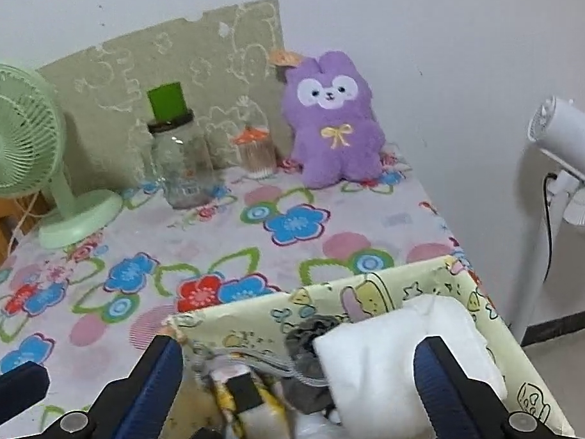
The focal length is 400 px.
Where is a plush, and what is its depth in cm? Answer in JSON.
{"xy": [336, 122], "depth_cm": 54.5}
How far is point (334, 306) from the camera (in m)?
0.243
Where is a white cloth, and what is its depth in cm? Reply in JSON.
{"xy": [397, 378], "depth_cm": 16.7}
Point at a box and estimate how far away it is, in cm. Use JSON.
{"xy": [525, 365], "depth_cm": 16.7}
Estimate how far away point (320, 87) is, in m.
0.560
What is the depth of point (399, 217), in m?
0.474
